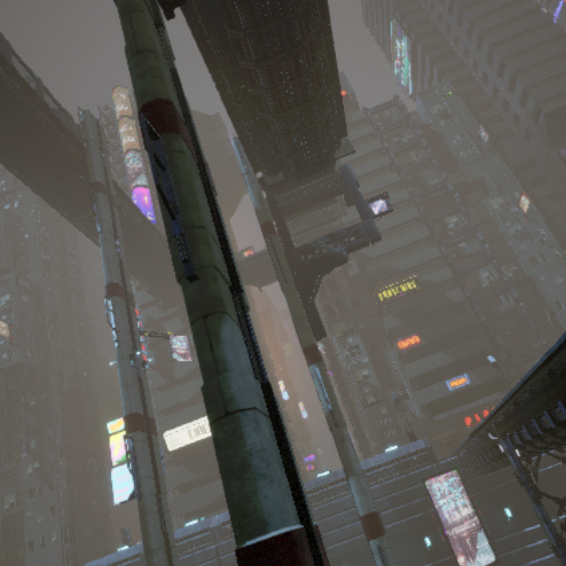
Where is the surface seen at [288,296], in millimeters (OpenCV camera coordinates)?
(421, 932, 25104)

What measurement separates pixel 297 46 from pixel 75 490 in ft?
197

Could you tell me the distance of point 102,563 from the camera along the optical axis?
109 ft

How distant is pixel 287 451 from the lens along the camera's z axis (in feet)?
22.1

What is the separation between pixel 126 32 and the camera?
11742 millimetres

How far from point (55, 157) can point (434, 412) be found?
39.5 m

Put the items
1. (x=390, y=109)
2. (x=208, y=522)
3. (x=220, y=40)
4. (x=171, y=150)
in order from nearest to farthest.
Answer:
(x=171, y=150) < (x=220, y=40) < (x=208, y=522) < (x=390, y=109)

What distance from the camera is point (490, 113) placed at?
6177 centimetres

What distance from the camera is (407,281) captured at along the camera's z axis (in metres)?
47.5

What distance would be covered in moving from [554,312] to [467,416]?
15.8 meters

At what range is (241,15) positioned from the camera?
18.0m

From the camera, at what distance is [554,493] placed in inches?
1056

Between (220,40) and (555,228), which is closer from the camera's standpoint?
(220,40)

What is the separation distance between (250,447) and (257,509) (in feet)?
2.74

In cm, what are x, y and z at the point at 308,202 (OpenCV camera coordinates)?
(203, -562, 3228)

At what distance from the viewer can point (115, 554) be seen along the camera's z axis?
110 feet

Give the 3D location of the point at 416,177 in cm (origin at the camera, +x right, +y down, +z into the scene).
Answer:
(1807, -1367, 5792)

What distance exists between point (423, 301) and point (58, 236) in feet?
215

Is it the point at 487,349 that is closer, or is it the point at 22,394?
the point at 487,349

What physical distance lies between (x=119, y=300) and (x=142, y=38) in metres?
19.6

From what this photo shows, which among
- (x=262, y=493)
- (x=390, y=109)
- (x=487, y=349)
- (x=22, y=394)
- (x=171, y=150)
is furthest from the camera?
(x=390, y=109)

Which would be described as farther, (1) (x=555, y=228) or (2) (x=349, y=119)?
(2) (x=349, y=119)

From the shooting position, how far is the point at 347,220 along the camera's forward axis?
5384 cm
